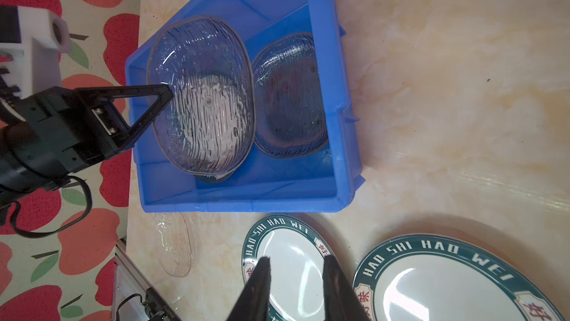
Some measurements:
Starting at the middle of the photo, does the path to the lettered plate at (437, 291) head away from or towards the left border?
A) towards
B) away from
B
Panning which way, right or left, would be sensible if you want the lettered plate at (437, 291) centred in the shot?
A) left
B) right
B
